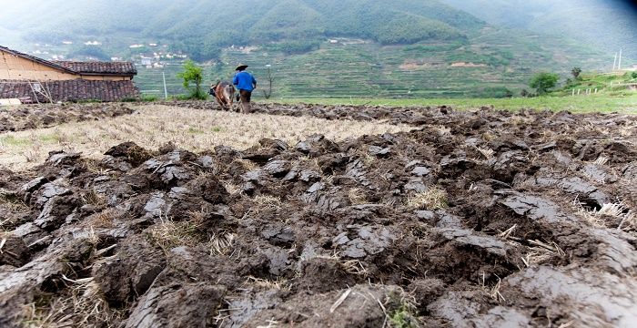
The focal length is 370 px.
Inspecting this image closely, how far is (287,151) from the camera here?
17.5ft

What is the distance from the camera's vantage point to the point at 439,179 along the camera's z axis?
3.75 meters

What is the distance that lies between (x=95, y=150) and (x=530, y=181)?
18.5 feet

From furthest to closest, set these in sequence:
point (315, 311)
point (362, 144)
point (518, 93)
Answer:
point (518, 93) → point (362, 144) → point (315, 311)

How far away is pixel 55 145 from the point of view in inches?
237

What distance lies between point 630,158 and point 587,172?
3.35 ft

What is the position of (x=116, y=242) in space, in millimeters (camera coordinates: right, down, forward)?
(-1308, 508, 2408)

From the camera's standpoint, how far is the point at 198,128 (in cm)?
851

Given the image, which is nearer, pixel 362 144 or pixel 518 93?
pixel 362 144

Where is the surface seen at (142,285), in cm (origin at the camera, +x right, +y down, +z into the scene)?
(-92, 64, 196)

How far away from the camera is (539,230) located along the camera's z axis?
2.36m

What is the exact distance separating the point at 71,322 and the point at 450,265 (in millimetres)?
1975

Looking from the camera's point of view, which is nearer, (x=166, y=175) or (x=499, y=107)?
(x=166, y=175)

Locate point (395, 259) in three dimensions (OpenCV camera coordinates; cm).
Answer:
(44, 55, 215)

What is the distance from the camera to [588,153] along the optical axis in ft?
14.9

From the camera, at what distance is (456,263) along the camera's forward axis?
211cm

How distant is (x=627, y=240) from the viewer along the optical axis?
2008 mm

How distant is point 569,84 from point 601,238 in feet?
140

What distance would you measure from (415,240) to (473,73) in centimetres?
8425

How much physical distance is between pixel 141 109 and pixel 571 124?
1446 centimetres

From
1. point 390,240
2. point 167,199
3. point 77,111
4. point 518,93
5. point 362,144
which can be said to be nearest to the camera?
point 390,240

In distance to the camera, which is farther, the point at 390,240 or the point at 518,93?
the point at 518,93

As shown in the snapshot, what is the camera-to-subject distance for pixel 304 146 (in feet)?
17.9
